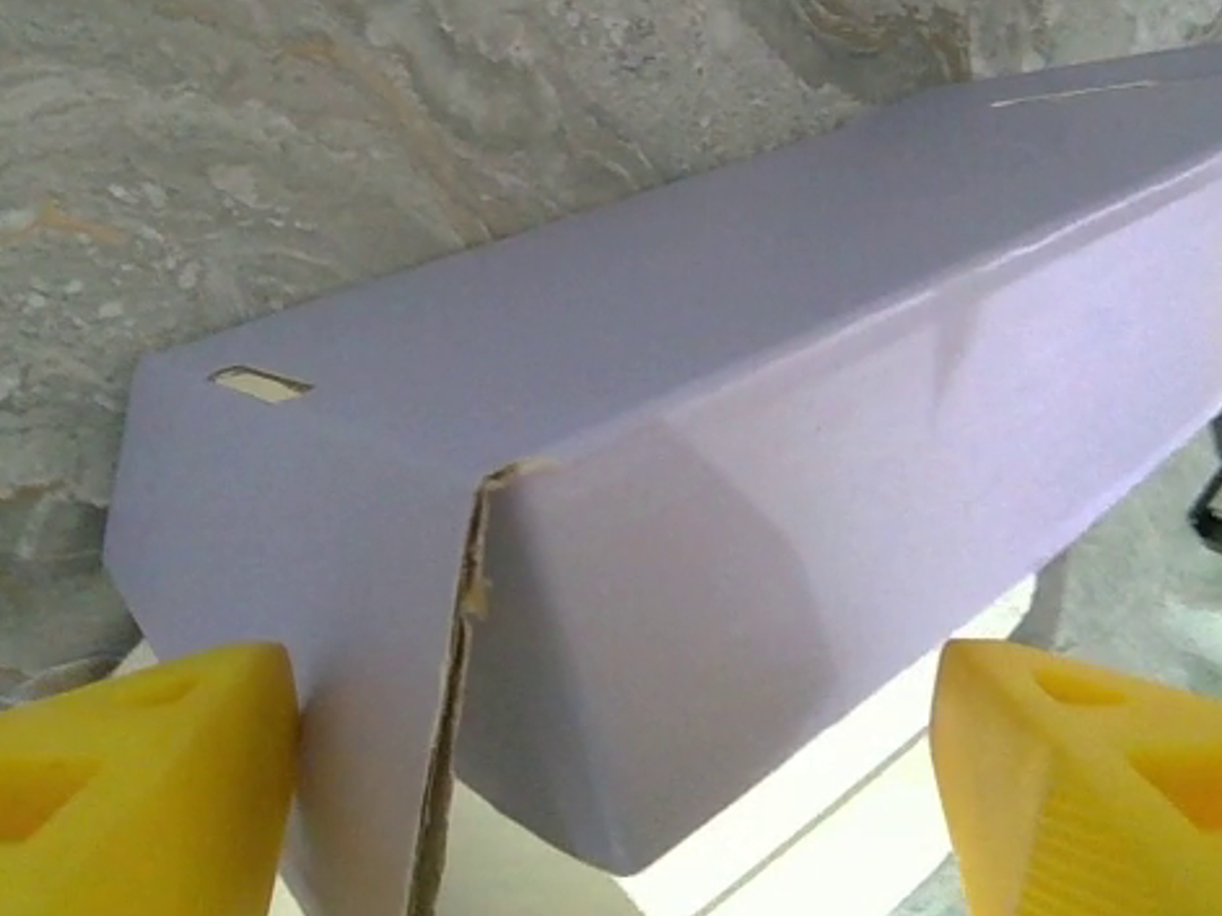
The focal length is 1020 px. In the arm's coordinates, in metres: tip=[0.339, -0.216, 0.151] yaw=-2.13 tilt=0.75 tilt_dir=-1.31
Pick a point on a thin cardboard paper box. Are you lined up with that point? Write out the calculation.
Thin cardboard paper box: at (704, 445)
Going straight down, the gripper lands at: (613, 701)
Gap right in the picture ~ 0.003 m
Gap up in the picture ~ 0.024 m
Picture right, in the arm's axes = (cos(yaw), sin(yaw)) = (cos(-2.13), sin(-2.13)) = (-0.531, -0.848)
Picture up, in the arm's axes = (-sin(yaw), cos(yaw)) = (0.848, -0.531)
Move = gap right * picture right + gap up * picture up = 0.003 * (-0.531, -0.848) + 0.024 * (0.848, -0.531) = (0.019, -0.015) m
Goal = tip + move = (0.339, -0.216) + (0.019, -0.015) = (0.358, -0.231) m
Length of the move = sqrt(0.019**2 + (-0.015)**2) = 0.024 m
Lined up (within 0.02 m)? 0.024 >= 0.02, so no
